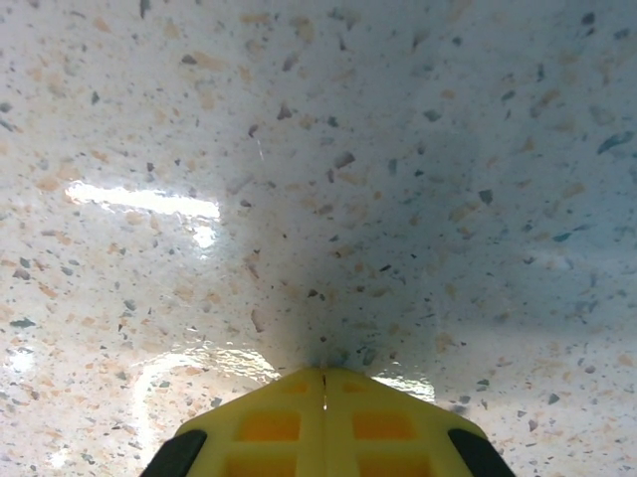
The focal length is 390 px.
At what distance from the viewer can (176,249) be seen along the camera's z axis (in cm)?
7.7

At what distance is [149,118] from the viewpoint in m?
0.065

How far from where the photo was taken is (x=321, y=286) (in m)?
0.080

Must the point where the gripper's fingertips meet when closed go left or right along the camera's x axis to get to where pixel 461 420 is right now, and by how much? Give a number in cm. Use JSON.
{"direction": "right", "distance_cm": 2.2}

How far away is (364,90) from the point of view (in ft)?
0.203

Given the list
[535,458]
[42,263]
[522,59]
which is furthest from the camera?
[535,458]

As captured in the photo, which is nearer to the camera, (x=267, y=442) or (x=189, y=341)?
(x=267, y=442)

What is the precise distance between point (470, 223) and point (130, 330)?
0.077m

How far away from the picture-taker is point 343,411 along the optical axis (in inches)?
2.72

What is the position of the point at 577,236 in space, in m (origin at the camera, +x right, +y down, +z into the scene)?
(0.049, -0.001, 0.073)

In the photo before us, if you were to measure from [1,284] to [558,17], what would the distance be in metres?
0.115

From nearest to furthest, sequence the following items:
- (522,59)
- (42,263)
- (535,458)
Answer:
(522,59)
(42,263)
(535,458)

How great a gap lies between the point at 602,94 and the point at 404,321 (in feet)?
0.176

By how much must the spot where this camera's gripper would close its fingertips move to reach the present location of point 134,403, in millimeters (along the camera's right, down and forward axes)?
(-50, 7, 7)

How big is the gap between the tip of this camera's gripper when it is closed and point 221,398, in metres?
0.027

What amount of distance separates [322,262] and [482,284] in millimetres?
33

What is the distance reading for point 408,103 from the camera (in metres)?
0.063

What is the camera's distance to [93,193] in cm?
7.2

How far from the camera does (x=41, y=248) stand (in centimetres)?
7.8

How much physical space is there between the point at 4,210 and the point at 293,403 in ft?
0.219

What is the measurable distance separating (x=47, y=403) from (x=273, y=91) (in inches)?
3.97

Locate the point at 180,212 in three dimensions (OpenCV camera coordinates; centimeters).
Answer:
(-2.6, -0.6, 7.3)

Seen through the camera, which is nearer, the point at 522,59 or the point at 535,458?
the point at 522,59

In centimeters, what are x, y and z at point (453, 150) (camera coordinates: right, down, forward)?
(2.3, -1.6, 6.6)

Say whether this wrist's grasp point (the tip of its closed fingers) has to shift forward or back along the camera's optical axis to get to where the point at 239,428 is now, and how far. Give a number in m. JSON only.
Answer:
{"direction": "back", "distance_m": 0.027}

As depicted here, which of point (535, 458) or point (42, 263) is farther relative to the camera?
point (535, 458)

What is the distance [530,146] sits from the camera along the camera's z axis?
0.065 meters
